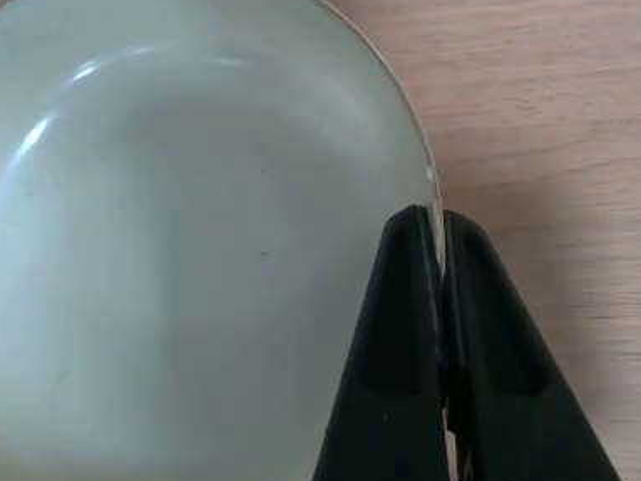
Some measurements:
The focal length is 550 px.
[request] What is the depth value of the dish at pixel 146,228 in m? Return JSON.
[reply] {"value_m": 0.161}
[request] Depth reading at the spot at pixel 221,212 in m? Return JSON.
[reply] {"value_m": 0.157}
[request] What's the 3D distance the spot at pixel 112,387 to the dish at pixel 146,228 in m? Return JSON.
[reply] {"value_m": 0.045}
